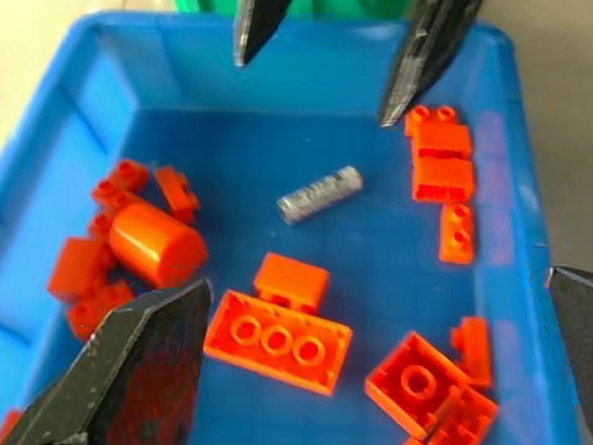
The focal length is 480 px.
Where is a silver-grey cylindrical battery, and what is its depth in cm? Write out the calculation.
Location: (330, 188)
Edges: (282, 213), (360, 175)
Size in pixels = sqrt((360 - 282)^2 + (213 - 175)^2) = 87 px
Physical size ≈ 4.6 cm
Depth = focal length * physical size / size in pixels = 480 * 4.6 / 87 = 25.4 cm
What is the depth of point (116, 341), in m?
0.067
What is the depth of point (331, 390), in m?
0.197
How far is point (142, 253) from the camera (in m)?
0.215
